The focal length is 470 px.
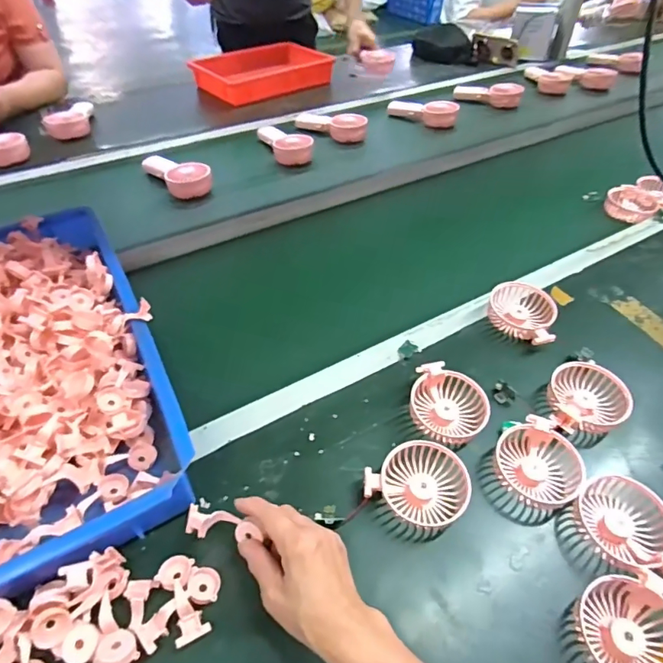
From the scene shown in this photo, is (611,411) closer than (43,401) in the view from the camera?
No

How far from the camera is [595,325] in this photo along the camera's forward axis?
0.692 metres

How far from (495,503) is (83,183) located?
94.4 cm

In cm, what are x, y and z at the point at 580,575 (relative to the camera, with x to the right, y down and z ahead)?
(24.8, 24.2, 46.7)

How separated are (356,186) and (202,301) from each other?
400 mm

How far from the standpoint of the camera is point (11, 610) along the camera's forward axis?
39.0 centimetres

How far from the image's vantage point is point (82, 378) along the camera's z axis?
19.53 inches

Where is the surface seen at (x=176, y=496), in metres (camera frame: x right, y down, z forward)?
(-0.155, 0.165, 0.469)

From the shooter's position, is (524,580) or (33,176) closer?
(524,580)

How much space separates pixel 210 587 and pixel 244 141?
3.184 ft

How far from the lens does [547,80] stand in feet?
4.378

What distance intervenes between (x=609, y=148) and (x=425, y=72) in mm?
711

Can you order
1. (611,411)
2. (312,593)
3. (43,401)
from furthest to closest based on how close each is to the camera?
(611,411), (43,401), (312,593)

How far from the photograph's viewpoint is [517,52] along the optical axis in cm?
139.3

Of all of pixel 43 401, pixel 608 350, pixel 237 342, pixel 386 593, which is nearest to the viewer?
pixel 386 593

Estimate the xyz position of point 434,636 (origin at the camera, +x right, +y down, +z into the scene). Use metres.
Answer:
(0.091, 0.269, 0.415)

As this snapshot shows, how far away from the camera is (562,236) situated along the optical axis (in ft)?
2.780

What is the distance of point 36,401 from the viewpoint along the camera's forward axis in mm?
483

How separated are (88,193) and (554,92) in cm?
124.6

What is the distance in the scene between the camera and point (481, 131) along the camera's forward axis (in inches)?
46.14

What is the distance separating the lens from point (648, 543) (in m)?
0.475

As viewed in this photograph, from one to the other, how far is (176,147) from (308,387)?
2.525 feet

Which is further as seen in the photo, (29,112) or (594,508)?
(29,112)
